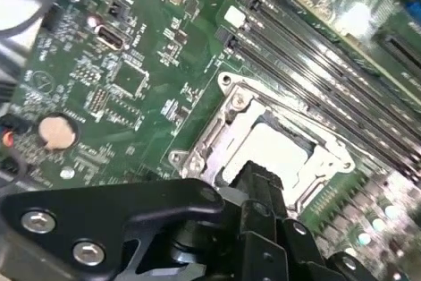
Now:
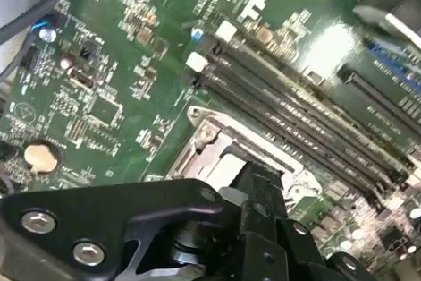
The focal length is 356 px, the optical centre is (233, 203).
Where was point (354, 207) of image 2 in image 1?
[386, 183]
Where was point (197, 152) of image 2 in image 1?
[227, 123]
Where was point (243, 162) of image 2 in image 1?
[276, 132]
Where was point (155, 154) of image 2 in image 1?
[181, 127]
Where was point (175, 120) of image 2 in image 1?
[204, 88]
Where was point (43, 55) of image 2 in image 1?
[66, 16]
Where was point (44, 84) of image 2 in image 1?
[65, 49]
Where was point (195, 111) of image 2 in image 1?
[226, 78]
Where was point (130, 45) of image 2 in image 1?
[161, 4]
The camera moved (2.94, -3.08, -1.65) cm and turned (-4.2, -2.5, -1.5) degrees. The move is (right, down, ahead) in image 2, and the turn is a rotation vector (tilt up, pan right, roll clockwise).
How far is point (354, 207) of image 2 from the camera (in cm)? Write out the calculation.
Same point in image 1: (386, 183)
Lens distortion: small
With the camera's turn undone = (386, 183) rotated by (4.2, 2.5, 1.5) degrees = (407, 160)
Shift in x = 407 − 354 = 53 px
Pixels from centre = 407 − 233 = 174 px
Depth = (focal length × move right − pixels from centre × move ahead) ÷ shift = (356 × 2.94 − 174 × (-1.65)) ÷ 53 = (1046.64 − (-287.1)) ÷ 53 = 1333.74 ÷ 53 = 25.2 cm
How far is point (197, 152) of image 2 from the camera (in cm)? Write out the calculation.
Same point in image 1: (227, 123)
Lens distortion: small
With the camera's turn undone = (227, 123) rotated by (4.2, 2.5, 1.5) degrees = (245, 95)
Shift in y = 95 − 152 = -57 px
Pixels from centre = 95 − 203 = -108 px
Depth = (focal length × move down − pixels from centre × move ahead) ÷ shift = (356 × (-3.08) − (-108) × (-1.65)) ÷ (-57) = (-1096.48 − 178.2) ÷ (-57) = -1274.68 ÷ (-57) = 22.4 cm
